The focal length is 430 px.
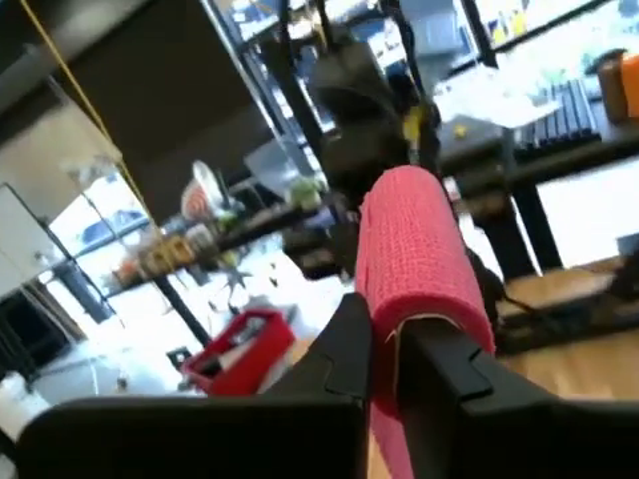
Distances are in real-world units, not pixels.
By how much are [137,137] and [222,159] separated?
2.512ft

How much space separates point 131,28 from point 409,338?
387.2cm

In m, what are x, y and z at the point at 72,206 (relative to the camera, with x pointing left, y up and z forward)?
(2.326, 0.307, 4.149)

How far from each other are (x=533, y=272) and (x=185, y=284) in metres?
3.277

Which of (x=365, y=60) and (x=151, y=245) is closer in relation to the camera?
(x=365, y=60)

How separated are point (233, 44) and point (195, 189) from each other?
1.129 metres

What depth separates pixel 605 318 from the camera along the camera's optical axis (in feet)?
1.774

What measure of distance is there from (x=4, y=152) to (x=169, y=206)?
1724 mm

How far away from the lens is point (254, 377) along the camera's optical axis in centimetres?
244.7

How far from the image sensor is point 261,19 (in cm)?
312.4

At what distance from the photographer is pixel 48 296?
446.1 cm

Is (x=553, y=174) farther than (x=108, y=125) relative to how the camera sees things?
No

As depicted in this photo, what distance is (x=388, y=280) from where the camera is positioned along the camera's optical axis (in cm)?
9.8

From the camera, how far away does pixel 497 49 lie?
9.201 feet

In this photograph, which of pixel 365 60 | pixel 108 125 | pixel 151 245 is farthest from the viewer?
pixel 108 125

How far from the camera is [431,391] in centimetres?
6.9

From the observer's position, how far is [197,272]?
380.4 cm

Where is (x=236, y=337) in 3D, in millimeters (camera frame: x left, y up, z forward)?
(522, -619, 2738)

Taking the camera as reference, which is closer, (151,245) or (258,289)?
(151,245)

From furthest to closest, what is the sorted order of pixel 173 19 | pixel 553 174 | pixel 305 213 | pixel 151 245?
pixel 173 19 → pixel 151 245 → pixel 305 213 → pixel 553 174

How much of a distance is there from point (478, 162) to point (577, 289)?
1.118 feet

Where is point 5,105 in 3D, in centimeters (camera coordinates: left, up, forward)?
(271.7, 116.1, 383.8)

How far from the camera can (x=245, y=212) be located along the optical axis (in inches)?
99.12
